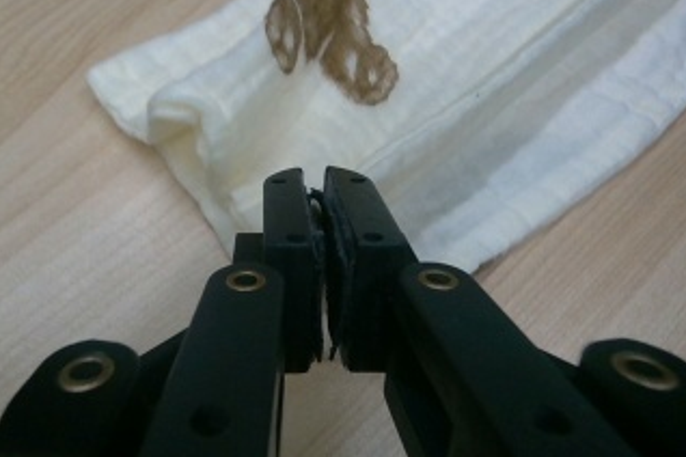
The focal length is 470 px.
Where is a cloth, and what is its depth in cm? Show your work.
Pixel: (492, 87)
Endpoints: (111, 114), (678, 114)
Size in the image = 678 - 111 = 567 px
Physical size ≈ 19.2 cm
Depth = focal length · physical size / size in the image = 470 · 19.2 / 567 = 15.9 cm
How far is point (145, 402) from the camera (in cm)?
6.1
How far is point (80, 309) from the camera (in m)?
0.128
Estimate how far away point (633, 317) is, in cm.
12.9
